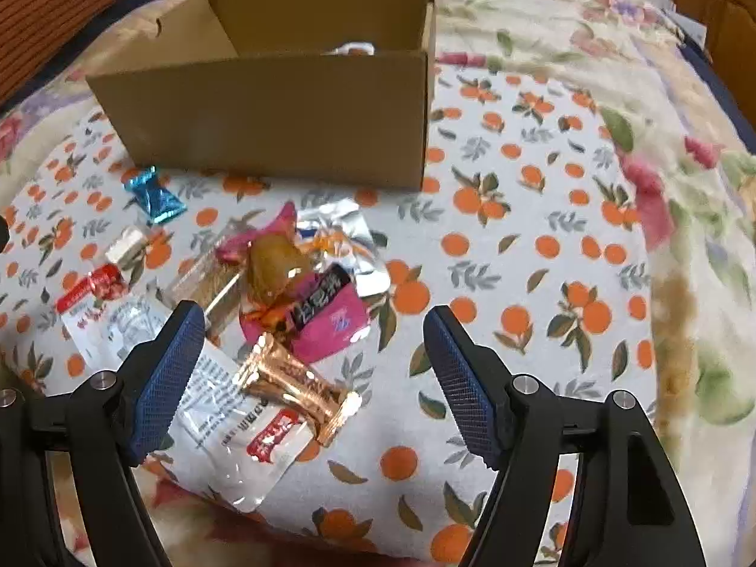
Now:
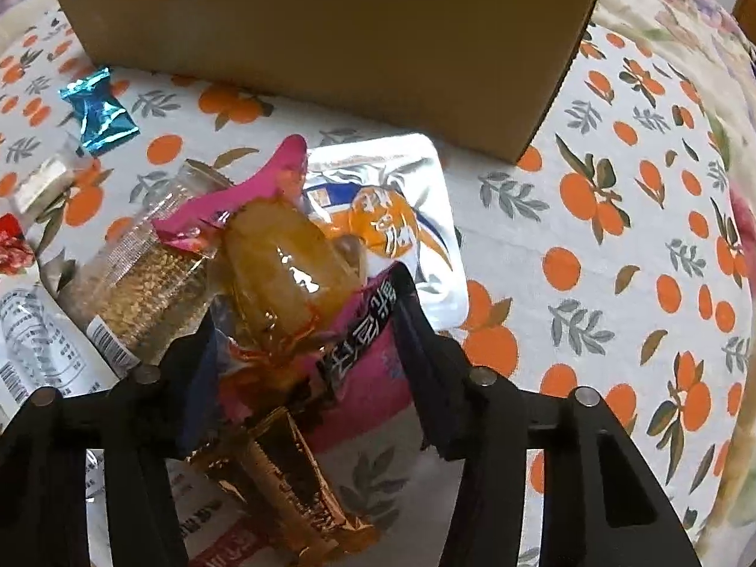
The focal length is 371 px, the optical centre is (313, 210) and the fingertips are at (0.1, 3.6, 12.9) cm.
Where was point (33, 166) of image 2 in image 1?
[113, 236]
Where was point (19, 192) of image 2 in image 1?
[109, 252]
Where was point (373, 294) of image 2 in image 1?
[323, 279]
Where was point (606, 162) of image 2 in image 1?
[491, 175]
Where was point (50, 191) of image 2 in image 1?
[133, 249]
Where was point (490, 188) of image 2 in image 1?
[404, 208]
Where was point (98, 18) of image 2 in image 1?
[143, 136]
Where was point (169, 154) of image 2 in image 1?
[210, 219]
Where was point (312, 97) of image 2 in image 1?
[291, 174]
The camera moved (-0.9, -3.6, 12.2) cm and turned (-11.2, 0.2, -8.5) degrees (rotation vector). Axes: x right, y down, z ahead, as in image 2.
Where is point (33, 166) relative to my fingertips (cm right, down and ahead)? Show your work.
In image 1: (113, 236)
Lens distortion: too large to triangulate
Depth by eye ≈ 19.3 cm
Right of the camera ≈ -18.5 cm
Down from the camera ≈ -2.9 cm
From the fingertips = (right, down, depth) − fingertips = (-18.5, -2.9, 19.3) − (0.1, 3.6, 12.9) = (-18.6, -6.5, 6.4) cm
Would closing now pinch that exact spot? no
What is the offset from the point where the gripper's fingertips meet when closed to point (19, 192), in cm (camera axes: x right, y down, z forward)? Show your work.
In image 1: (109, 252)
Lens distortion: too large to triangulate
Depth by eye ≈ 16.5 cm
Right of the camera ≈ -17.0 cm
Down from the camera ≈ -1.0 cm
From the fingertips = (right, down, depth) − fingertips = (-17.0, -1.0, 16.5) − (0.1, 3.6, 12.9) = (-17.1, -4.6, 3.6) cm
Would closing now pinch that exact spot? no
